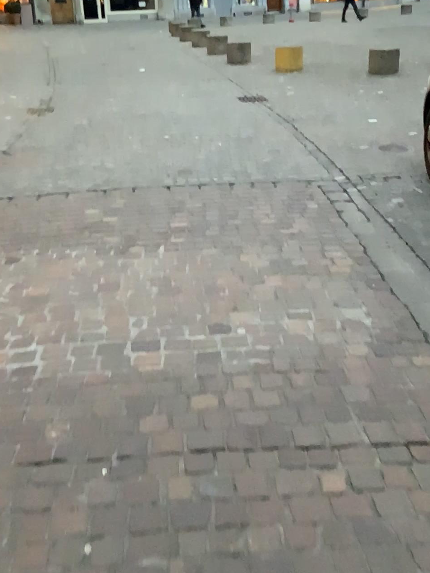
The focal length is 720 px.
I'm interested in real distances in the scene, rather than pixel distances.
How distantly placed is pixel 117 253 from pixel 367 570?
2612 mm

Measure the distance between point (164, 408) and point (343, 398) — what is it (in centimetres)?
61

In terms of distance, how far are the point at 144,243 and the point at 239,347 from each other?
149 centimetres

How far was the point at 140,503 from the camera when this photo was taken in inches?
78.2

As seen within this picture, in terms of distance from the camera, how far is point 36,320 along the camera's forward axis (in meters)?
3.20

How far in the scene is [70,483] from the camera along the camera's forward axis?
2.08m

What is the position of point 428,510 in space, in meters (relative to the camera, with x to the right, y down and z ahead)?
(0.56, 0.59, 1.93)

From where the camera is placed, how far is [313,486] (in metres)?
2.03

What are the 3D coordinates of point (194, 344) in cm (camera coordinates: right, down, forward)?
(-8, 23, 289)

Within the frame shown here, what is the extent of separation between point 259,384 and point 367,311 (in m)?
0.82

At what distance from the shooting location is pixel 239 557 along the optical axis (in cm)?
178

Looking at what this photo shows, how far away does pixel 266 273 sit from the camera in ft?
11.9

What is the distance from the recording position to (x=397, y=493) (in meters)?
1.99

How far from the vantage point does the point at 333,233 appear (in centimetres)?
417

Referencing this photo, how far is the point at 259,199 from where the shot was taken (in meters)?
4.85

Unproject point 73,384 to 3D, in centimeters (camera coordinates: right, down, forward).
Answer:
(-51, 35, 262)
